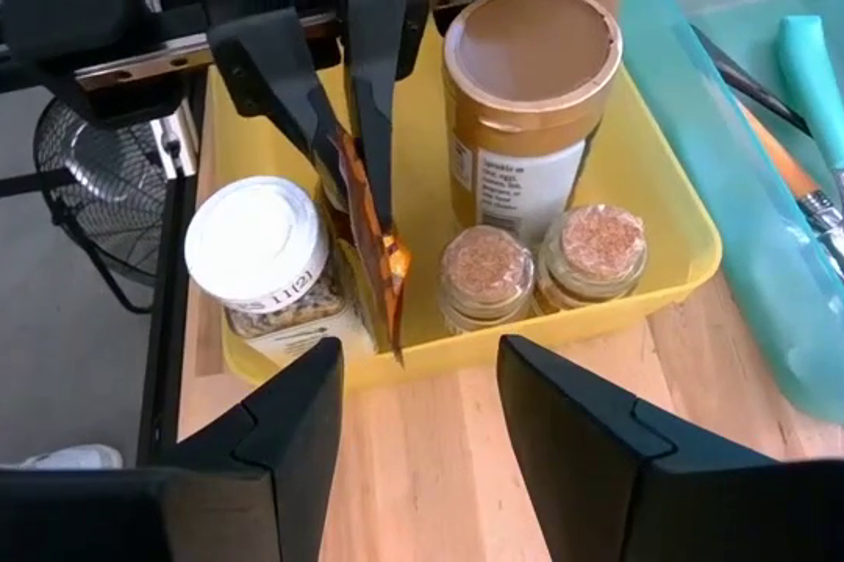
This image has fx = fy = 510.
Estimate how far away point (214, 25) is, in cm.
15.9
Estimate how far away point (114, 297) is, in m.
1.284
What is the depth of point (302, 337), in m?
0.183
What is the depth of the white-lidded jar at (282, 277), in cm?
15.9
